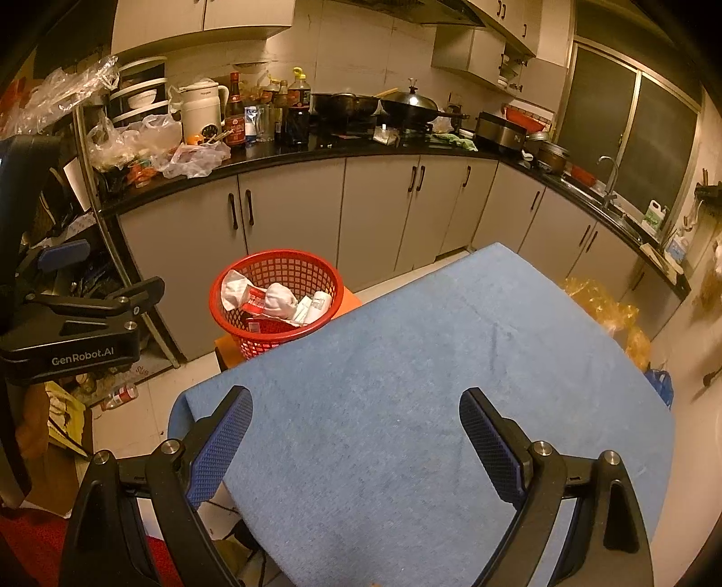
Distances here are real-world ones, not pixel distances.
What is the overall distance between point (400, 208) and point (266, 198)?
0.652m

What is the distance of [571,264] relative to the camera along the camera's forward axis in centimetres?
124.5

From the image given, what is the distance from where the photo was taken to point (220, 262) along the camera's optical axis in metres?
0.869

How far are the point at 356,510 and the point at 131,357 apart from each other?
0.231 m

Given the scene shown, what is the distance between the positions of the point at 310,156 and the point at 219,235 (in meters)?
0.387

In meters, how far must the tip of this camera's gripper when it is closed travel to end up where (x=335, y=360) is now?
0.207

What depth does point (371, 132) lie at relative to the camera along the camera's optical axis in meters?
1.031

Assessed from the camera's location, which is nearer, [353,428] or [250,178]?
[353,428]

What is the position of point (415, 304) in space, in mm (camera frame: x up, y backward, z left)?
(11, -417, -92)

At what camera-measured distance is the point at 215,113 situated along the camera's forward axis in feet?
2.270

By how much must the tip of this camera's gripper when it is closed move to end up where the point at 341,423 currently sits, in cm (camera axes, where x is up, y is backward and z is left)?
(-8.4, -15.1, 1.6)

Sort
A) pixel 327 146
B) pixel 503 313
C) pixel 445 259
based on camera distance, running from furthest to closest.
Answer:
pixel 445 259
pixel 327 146
pixel 503 313

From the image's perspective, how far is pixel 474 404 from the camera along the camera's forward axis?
0.099 meters

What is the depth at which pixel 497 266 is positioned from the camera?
1.723 ft

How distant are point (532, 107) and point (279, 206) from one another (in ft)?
6.652

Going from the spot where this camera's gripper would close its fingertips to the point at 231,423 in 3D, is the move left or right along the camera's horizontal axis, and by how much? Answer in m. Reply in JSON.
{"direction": "left", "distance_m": 0.048}

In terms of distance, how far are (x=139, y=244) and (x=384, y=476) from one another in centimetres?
86.3

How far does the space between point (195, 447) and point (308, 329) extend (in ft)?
0.918

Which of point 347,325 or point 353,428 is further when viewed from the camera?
point 347,325

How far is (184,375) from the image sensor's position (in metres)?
1.028

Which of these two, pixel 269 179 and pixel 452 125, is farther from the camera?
pixel 452 125

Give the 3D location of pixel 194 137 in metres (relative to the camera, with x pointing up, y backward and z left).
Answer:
(0.513, -0.599, 0.477)

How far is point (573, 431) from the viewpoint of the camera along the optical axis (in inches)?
11.00

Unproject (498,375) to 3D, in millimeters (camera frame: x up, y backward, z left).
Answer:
(-90, -342, -199)

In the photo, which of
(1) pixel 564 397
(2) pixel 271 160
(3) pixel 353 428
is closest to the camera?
(3) pixel 353 428

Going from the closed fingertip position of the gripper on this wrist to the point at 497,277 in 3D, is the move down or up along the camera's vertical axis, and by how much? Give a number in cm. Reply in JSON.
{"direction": "up", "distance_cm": 10.3}

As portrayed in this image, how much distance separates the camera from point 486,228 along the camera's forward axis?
170.0 centimetres
